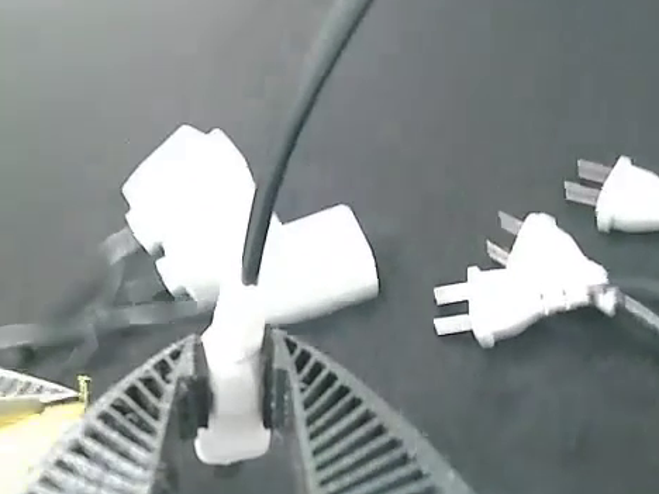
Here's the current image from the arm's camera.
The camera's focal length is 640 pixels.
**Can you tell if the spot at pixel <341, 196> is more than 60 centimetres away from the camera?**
no

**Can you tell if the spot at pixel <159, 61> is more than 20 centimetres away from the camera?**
yes

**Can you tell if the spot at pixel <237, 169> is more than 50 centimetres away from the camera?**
no

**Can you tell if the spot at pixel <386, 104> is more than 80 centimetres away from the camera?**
no

